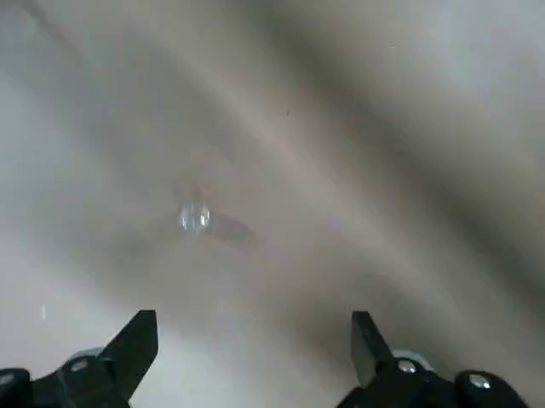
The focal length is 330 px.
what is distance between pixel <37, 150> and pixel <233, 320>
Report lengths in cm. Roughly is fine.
~27 cm.

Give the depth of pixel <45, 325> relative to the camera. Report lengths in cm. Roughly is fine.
~32 cm.

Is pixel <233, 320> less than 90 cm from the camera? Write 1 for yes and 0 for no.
1

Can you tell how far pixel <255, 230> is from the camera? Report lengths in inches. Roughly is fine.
~15 in.

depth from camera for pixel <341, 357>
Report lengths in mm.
~405 mm.

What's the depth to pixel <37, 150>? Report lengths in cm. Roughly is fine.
~32 cm.

